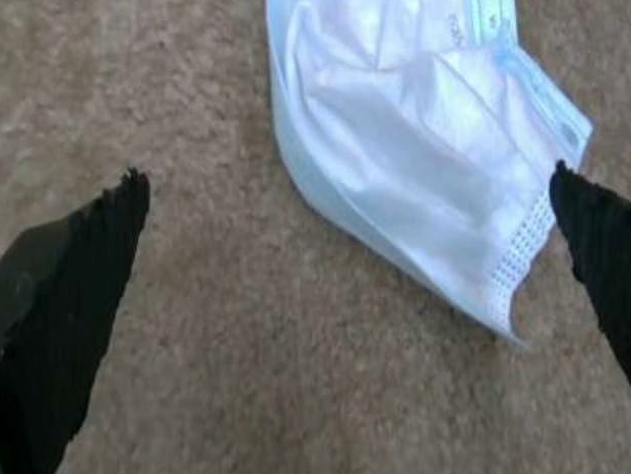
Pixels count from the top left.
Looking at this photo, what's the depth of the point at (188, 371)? 135 millimetres
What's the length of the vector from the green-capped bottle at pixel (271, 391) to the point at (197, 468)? no green-capped bottle in this image
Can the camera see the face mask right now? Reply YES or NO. YES
